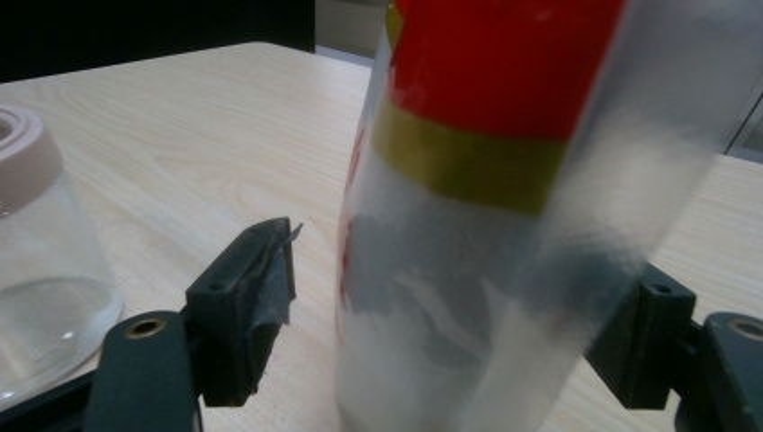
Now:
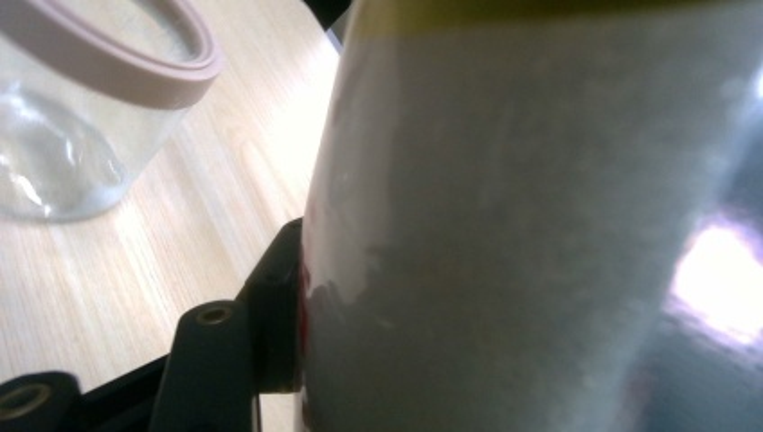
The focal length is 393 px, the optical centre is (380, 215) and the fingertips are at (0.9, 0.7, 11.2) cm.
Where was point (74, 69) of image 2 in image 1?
out of view
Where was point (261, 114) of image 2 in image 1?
[251, 154]
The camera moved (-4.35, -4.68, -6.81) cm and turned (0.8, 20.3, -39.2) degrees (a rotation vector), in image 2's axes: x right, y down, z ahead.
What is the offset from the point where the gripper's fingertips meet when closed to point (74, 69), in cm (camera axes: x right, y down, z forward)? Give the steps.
Same point in image 1: out of view, so can't triangulate
Estimated depth ≈ 11.9 cm
Right of the camera ≈ -9.4 cm
Down from the camera ≈ -4.5 cm
From the fingertips = (right, down, depth) - fingertips = (-9.4, -4.5, 11.9) - (0.9, 0.7, 11.2) = (-10.3, -5.2, 0.7) cm
Would the fingertips close on that exact spot? no
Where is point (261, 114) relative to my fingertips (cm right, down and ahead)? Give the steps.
Same point in image 1: (251, 154)
Lens distortion: small
Without the rotation = (251, 154) rotated by (-0.8, -20.3, 39.2) degrees = (167, 19)
Shift in y = 19 - 114 = -95 px
Pixels from centre = 19 - 215 = -196 px
Depth = (focal length * move down - pixels from centre * move ahead) / shift = (393 * (-4.68) - (-196) * (-6.81)) / (-95) = (-1839.24 - 1334.76) / (-95) = -3174 / (-95) = 33.4 cm
Right of the camera = (x - centre x) * depth / focal length = (261 - 380) * 33.4 / 393 = -10.1 cm
Down from the camera = (y - centre y) * depth / focal length = (114 - 215) * 33.4 / 393 = -8.6 cm
From the fingertips = (right, down, depth) - fingertips = (-10.1, -8.6, 33.4) - (0.9, 0.7, 11.2) = (-11.0, -9.3, 22.2) cm
Would the fingertips close on that exact spot? no
